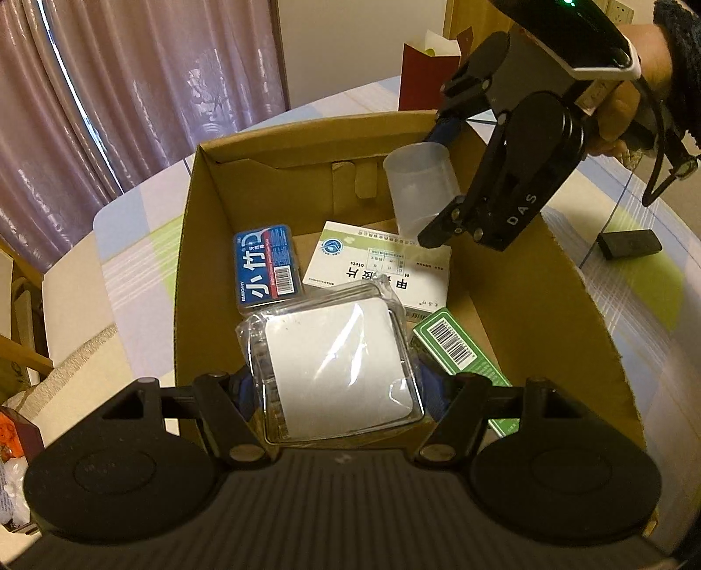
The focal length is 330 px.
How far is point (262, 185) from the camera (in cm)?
25.8
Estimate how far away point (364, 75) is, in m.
0.859
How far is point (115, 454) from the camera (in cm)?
4.9
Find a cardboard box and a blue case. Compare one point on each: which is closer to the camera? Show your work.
Cardboard box: at (570, 281), depth ≈ 15.3 cm
Blue case: at (267, 268), depth ≈ 26.5 cm
Comparison: 15.3 < 26.5
Closer: cardboard box
